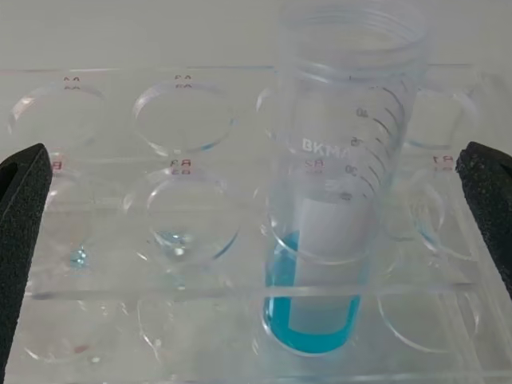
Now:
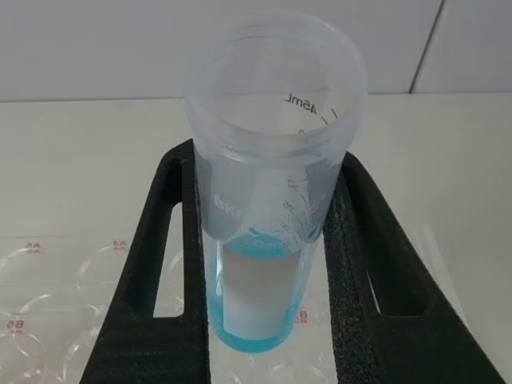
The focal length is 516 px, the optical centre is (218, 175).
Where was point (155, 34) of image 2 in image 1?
out of view
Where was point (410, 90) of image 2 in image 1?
out of view
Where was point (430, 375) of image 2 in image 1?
on the gripper
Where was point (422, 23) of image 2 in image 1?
out of view
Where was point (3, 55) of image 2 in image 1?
out of view
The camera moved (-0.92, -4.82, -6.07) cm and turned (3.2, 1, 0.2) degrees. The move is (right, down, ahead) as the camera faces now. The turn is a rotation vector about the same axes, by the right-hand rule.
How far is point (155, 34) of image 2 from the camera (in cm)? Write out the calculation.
In image 1: out of view, so can't triangulate
Depth: about 36.2 cm
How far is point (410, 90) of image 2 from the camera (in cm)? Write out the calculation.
In image 1: out of view, so can't triangulate
Depth: about 41.5 cm
